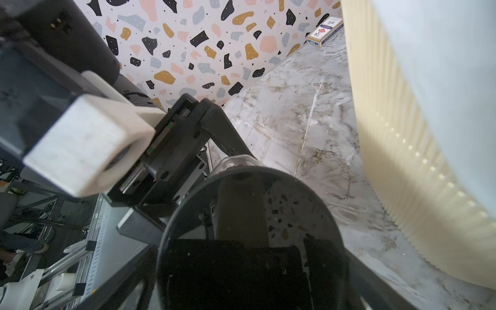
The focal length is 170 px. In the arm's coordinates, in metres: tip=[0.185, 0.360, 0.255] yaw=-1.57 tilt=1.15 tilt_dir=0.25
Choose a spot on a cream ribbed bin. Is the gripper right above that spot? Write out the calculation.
Cream ribbed bin: at (445, 223)
Where the gripper would land: (245, 253)
Error right in the picture ≈ 0.115 m
Error up in the picture ≈ 0.022 m
Picture right, in the arm's axes = (cos(yaw), sin(yaw)) = (cos(-1.57), sin(-1.57)) = (0.001, -1.000)
Picture up, in the arm's axes = (-sin(yaw), cos(yaw)) = (1.000, 0.001)
Move = error right × picture right + error up × picture up = 0.115 × (0.001, -1.000) + 0.022 × (1.000, 0.001) = (0.022, -0.115) m
Goal = tip + move = (0.185, 0.360) + (0.022, -0.115) = (0.207, 0.245) m
Distance to move = √(0.022² + (-0.115)²) = 0.117 m
Lined up (within 0.02 m)? 0.117 ≥ 0.02, so no
